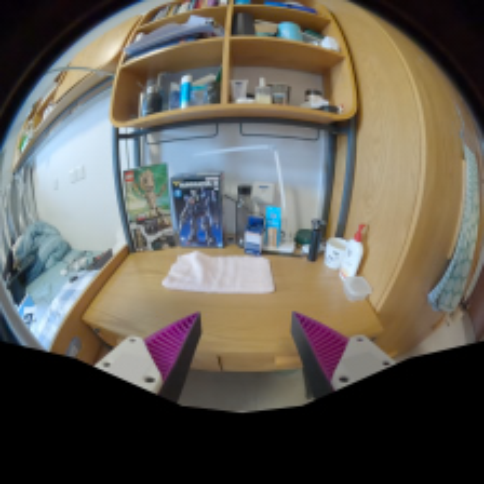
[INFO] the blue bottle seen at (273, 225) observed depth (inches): 28
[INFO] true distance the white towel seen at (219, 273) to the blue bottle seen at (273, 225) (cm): 27
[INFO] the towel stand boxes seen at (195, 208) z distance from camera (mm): 708
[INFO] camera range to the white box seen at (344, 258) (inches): 23
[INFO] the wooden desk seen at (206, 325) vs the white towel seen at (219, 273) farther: white towel
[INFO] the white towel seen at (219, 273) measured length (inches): 14
